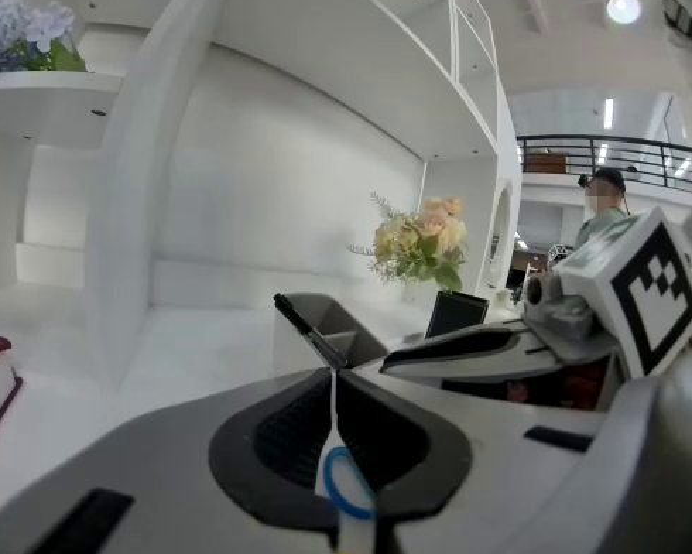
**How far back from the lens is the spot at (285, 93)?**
352 millimetres.

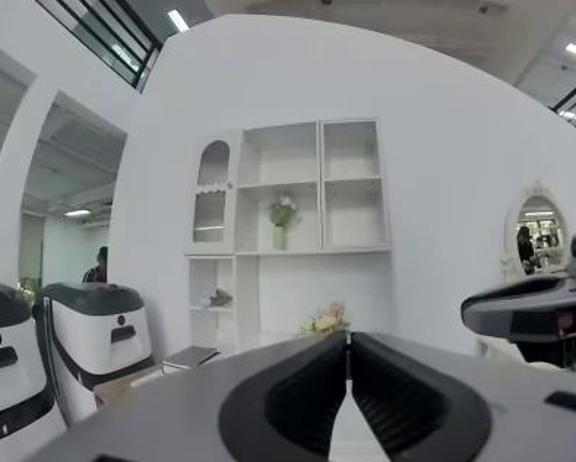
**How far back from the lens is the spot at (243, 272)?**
1101 millimetres.

